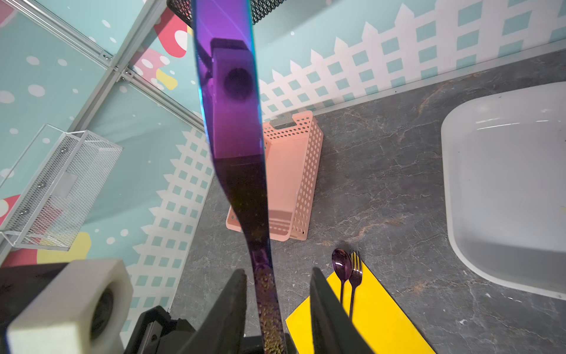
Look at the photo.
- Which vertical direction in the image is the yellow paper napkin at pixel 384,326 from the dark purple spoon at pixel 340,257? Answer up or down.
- Down
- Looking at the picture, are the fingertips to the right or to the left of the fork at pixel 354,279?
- Left
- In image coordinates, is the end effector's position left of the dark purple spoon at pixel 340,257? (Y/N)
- Y
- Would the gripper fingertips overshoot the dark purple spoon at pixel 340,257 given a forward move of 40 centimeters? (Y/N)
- Y
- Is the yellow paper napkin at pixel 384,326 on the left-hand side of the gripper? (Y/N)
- N
